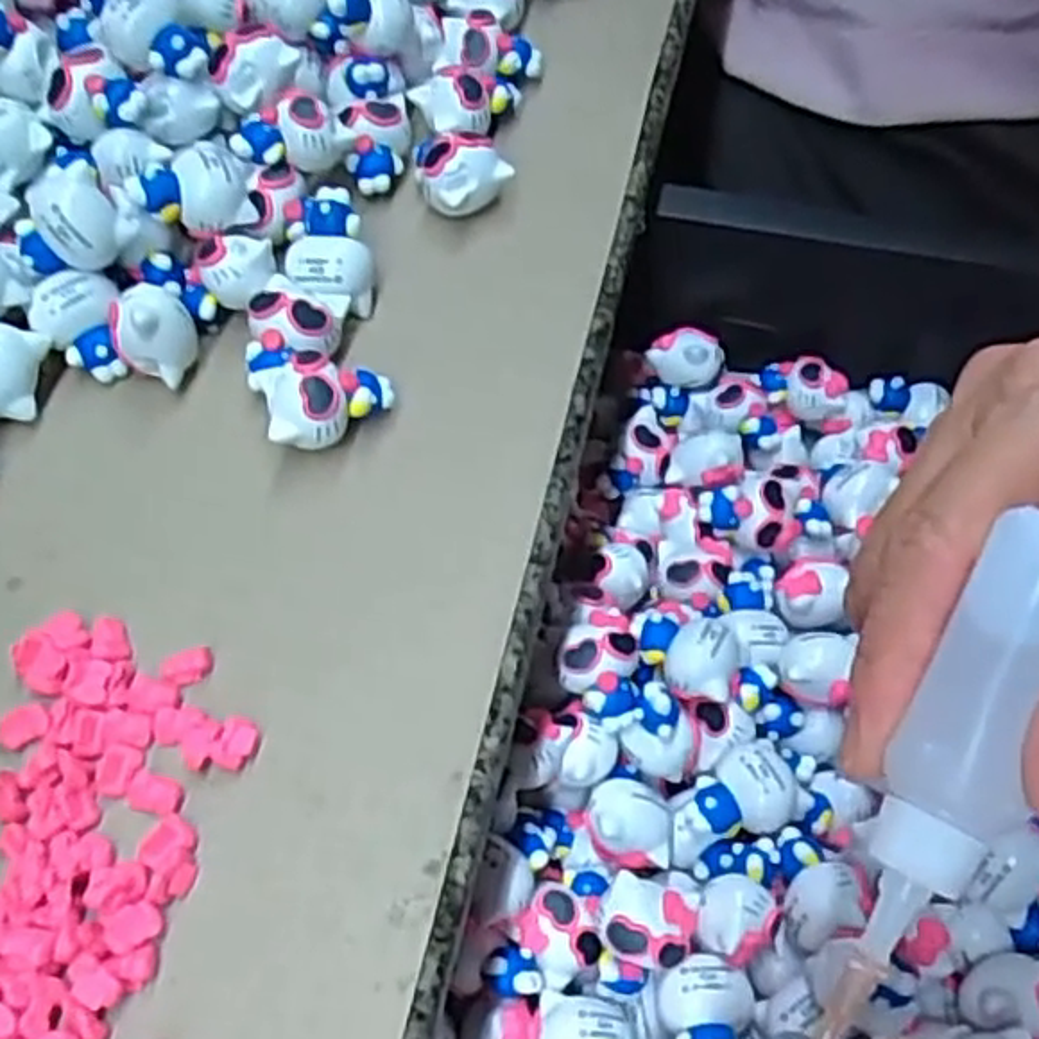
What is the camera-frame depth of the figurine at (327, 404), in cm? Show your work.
Opposite edges: (259, 391), (394, 391)
True size across the line of sight ≈ 3.7 cm
Size in pixels = 394 - 259 = 135 px
Focal length ≈ 1100 px
Distance from the camera = focal length · true size / size in pixels = 1100 · 3.7 / 135 = 30.1 cm
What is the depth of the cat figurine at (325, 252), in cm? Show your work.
Opposite edges: (349, 192), (350, 311)
True size across the line of sight ≈ 3.5 cm
Size in pixels = √((350 - 349)² + (311 - 192)²) = 119 px
Distance from the camera = focal length · true size / size in pixels = 1100 · 3.5 / 119 = 32.4 cm
